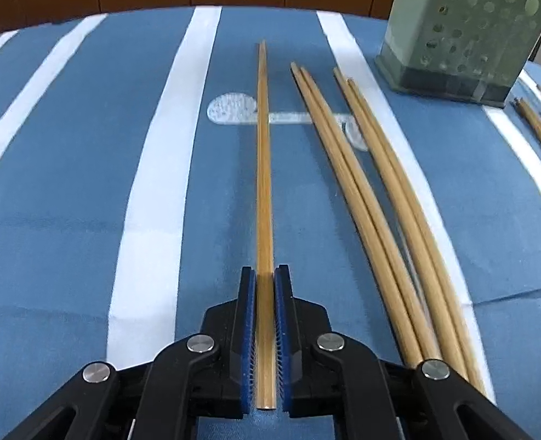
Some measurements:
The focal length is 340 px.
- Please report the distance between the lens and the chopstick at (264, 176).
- I'd say 16.0 centimeters.
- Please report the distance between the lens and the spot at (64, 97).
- I'd say 20.2 centimeters.
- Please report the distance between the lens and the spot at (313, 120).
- I'd say 20.1 centimeters.
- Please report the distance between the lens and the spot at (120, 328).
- I'd say 11.9 centimeters.
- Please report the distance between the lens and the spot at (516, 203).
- I'd say 17.9 centimeters.
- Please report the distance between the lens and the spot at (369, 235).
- I'd say 15.2 centimeters.
